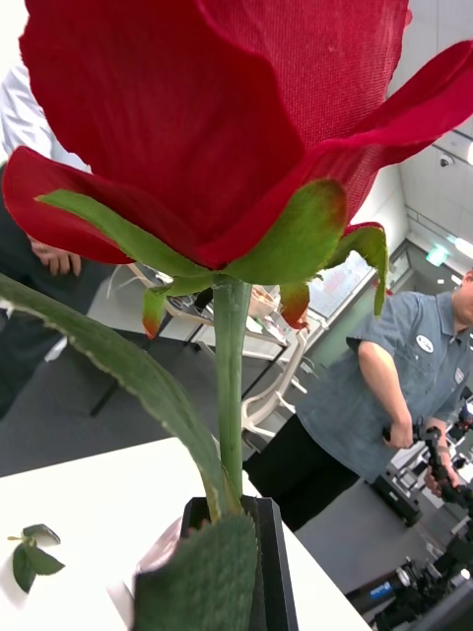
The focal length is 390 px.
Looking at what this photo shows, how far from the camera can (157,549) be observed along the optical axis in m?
0.549

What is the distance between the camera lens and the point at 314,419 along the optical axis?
4.301 feet

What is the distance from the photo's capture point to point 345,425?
1.267 m

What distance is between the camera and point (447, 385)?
127.7 cm

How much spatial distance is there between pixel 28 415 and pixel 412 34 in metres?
3.300

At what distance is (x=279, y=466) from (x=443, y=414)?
61.5cm

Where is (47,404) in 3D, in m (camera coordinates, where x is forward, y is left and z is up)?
(1.798, 0.873, -0.417)

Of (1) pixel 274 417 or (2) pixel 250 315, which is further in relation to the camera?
(2) pixel 250 315

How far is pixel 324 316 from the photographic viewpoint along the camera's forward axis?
489.4 centimetres

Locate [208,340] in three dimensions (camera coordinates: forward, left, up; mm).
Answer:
(3876, 259, -250)

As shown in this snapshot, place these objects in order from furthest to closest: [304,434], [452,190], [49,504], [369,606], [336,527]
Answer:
[452,190], [336,527], [304,434], [369,606], [49,504]

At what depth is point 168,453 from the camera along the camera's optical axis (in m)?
0.842

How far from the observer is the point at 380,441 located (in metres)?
1.258

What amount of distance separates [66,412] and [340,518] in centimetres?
219.3

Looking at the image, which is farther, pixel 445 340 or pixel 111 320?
pixel 111 320

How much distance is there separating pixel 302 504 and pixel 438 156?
3.411m

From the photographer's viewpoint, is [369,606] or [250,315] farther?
[250,315]

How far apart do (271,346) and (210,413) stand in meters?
1.990

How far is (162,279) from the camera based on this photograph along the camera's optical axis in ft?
6.718

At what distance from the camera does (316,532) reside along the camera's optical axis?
2.500 meters

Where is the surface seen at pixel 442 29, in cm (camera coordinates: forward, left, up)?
(239.5, -130.5, 179.8)

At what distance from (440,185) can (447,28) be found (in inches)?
69.89

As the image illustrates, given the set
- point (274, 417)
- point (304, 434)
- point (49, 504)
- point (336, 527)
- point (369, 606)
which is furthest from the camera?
point (336, 527)
